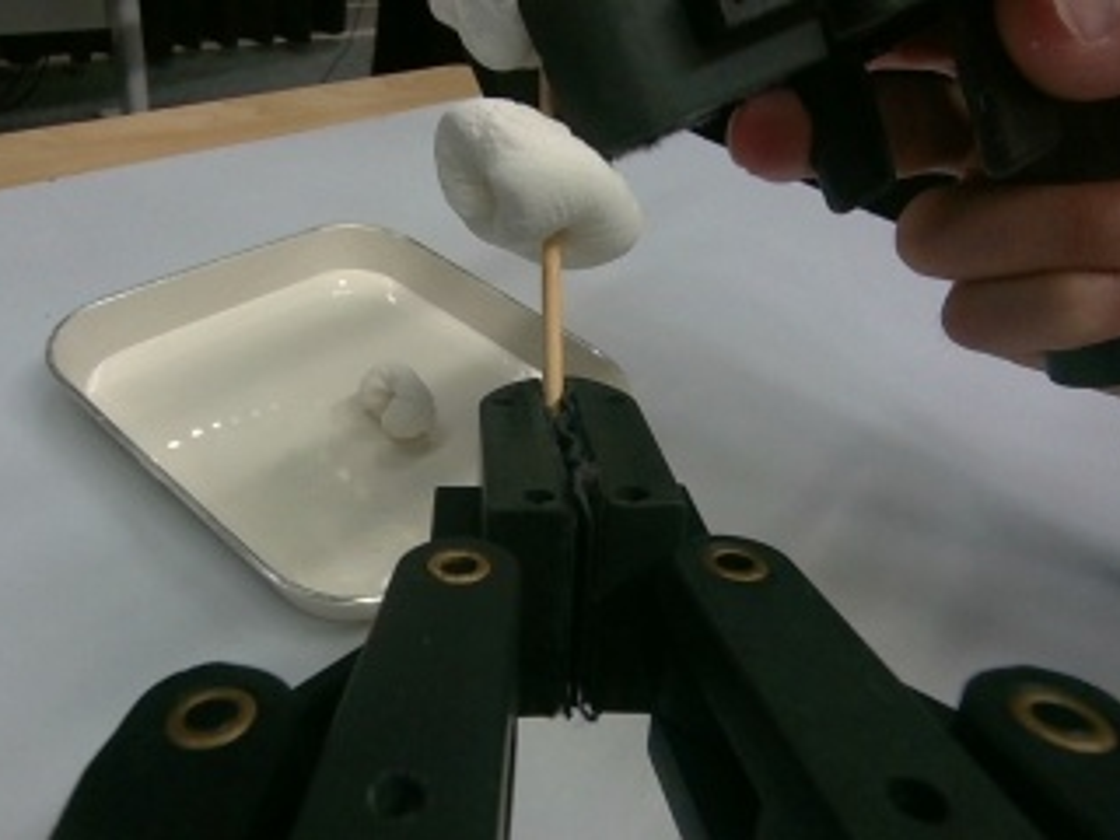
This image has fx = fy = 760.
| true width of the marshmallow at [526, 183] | 0.015 metres |
